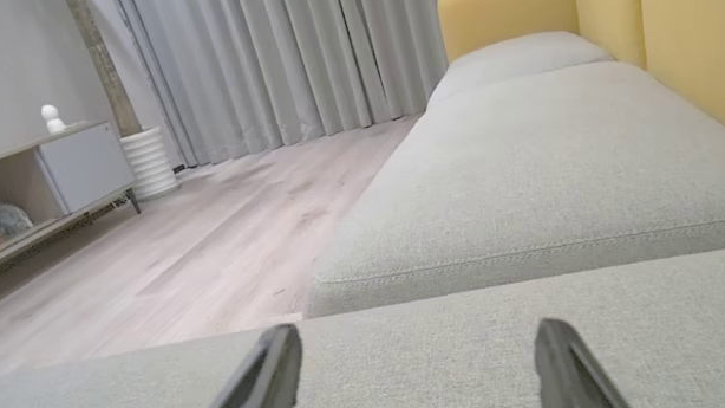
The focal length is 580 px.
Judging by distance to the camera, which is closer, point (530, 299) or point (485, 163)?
point (530, 299)

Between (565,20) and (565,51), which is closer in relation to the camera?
(565,51)

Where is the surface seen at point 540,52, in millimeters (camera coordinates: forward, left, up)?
(1936, -578, 486)

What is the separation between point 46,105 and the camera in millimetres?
3191

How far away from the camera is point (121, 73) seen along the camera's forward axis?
12.419 feet

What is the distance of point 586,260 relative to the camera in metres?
0.567

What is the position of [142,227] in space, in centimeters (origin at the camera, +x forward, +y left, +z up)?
(283.5, 102.8, -11.9)

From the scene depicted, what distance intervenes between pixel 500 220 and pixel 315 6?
10.932 ft

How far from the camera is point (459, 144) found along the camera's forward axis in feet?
3.129

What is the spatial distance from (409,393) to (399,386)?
0.47 inches

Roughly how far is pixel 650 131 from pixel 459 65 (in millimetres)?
1643

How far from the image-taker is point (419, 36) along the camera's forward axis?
3637mm

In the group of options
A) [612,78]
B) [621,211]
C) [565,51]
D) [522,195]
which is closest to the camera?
[621,211]

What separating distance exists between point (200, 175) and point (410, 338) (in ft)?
11.710

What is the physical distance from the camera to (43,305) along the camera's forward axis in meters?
2.080

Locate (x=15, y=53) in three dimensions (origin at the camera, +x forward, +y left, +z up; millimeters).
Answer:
(3095, 1686, 718)

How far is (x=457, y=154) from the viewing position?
0.895 metres

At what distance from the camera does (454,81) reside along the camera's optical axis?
2.009 metres

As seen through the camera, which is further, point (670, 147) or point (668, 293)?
point (670, 147)

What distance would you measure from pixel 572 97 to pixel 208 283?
1206mm

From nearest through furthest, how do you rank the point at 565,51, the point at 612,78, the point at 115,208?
the point at 612,78
the point at 565,51
the point at 115,208

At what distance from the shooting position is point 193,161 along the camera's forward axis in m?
4.201

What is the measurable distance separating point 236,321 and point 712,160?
45.60 inches
